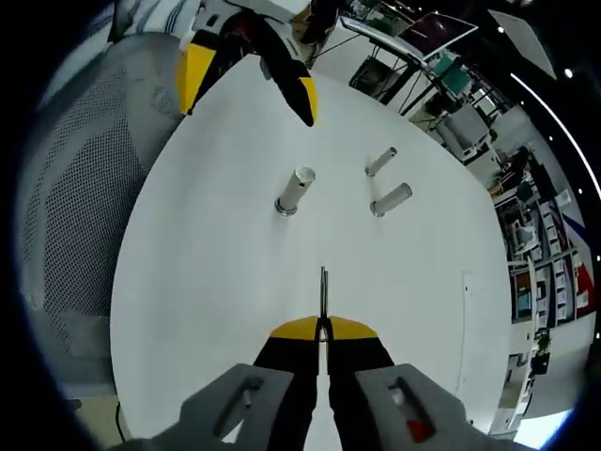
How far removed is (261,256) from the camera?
19.7 cm

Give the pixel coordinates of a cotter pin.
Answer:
[322, 288]

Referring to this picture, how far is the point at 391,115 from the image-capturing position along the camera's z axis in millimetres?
449

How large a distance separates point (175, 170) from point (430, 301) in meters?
0.413

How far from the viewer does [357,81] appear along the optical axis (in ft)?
5.947

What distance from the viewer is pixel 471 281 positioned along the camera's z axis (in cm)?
35.5

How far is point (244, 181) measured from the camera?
0.218m

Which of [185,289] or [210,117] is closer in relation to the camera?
[185,289]

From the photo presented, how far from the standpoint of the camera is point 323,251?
8.95 inches

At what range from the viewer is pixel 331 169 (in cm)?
27.7

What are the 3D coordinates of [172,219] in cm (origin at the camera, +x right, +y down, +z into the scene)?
(-14.7, -1.1, 17.0)

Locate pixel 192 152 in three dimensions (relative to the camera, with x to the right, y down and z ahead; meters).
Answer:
(-0.152, -0.097, 0.202)

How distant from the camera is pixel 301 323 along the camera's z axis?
9.8 centimetres

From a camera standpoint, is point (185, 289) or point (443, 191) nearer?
point (185, 289)

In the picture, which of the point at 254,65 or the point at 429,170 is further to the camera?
the point at 429,170

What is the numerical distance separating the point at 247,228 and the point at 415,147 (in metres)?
0.460

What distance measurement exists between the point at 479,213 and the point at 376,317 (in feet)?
1.980

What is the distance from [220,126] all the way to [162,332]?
263 mm
